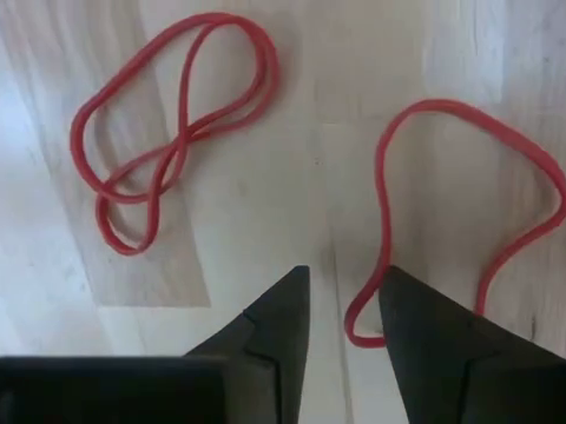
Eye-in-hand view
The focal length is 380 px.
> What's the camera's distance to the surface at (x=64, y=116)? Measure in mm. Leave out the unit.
118
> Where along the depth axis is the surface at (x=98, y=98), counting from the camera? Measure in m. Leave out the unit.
0.110
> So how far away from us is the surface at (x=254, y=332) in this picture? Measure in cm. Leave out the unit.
6.7
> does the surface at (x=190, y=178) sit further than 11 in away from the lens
Nope.
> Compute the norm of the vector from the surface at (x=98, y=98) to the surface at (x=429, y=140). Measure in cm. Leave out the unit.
9.1
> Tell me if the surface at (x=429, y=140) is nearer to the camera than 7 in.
Yep.
